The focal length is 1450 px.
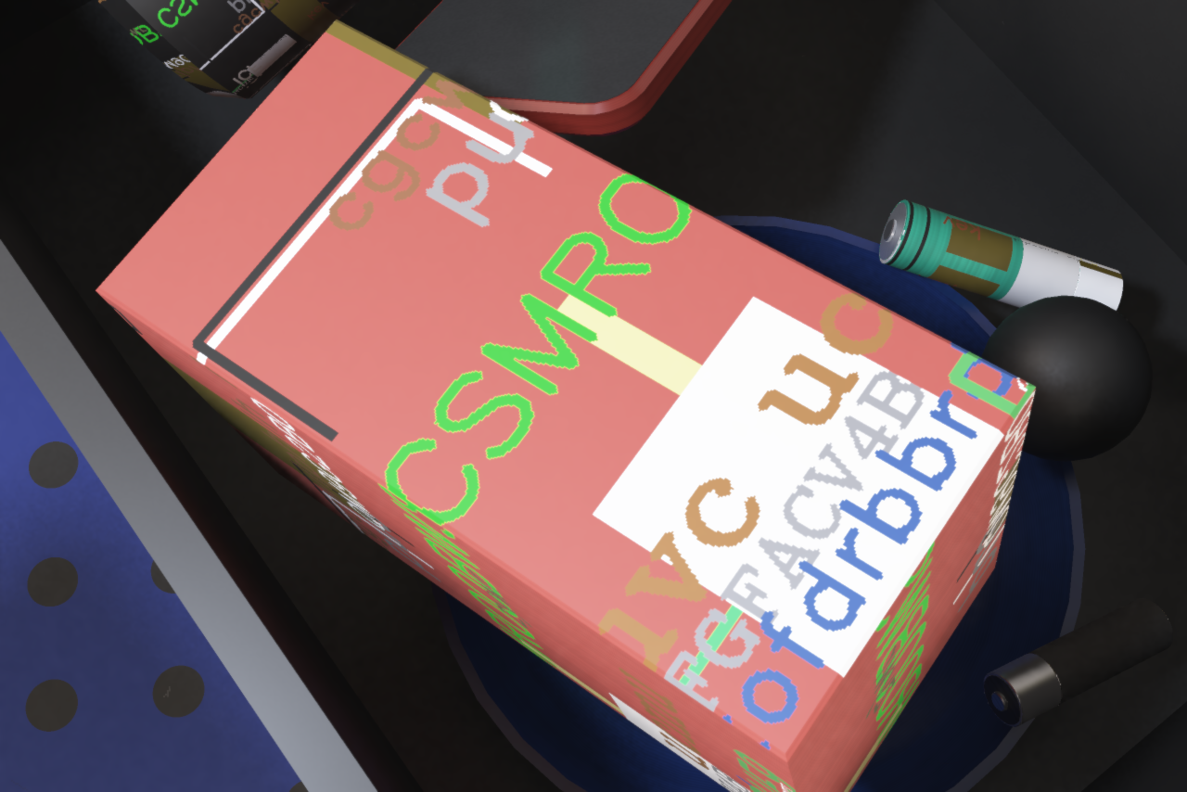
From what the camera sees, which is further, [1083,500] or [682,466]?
[1083,500]

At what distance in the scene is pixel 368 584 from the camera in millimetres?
417

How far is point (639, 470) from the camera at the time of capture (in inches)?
8.84

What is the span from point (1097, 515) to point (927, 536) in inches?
9.39

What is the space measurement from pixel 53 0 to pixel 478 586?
11.82 inches

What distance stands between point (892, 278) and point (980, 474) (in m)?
0.201

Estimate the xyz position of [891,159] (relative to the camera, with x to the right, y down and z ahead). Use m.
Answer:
(0.096, -0.076, 0.465)

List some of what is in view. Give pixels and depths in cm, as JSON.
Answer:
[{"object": "ball", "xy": [1075, 375], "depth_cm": 35.4}, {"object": "box", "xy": [588, 411], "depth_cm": 23.0}]

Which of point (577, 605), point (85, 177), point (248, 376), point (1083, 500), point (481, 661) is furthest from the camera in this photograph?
point (85, 177)

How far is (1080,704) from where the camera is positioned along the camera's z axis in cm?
41.0

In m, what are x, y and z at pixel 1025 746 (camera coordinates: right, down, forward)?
(0.121, 0.098, 0.406)

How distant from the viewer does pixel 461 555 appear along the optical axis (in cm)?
24.2

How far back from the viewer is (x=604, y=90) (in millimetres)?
304

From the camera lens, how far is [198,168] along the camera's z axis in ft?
1.507

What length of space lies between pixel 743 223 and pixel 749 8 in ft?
0.352

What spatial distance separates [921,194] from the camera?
1.513 ft

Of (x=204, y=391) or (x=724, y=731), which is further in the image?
(x=204, y=391)

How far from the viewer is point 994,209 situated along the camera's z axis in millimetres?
460
